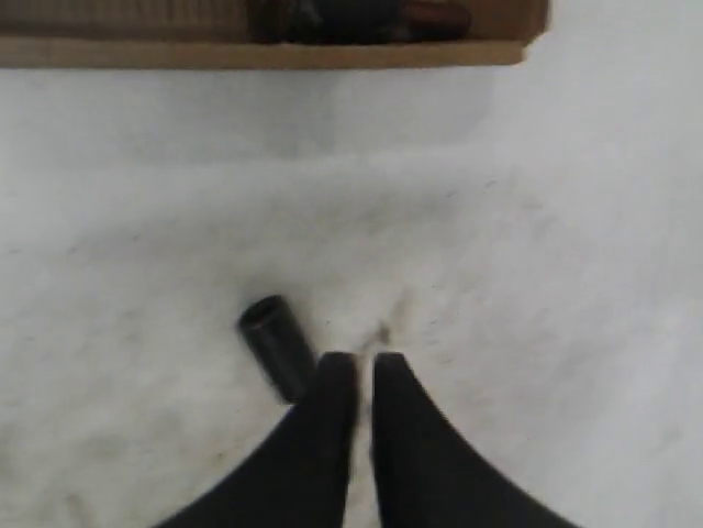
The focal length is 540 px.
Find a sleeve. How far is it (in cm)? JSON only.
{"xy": [276, 347], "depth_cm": 18.6}
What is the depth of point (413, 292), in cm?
22.5
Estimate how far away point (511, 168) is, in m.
0.234
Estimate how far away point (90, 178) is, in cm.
16.6
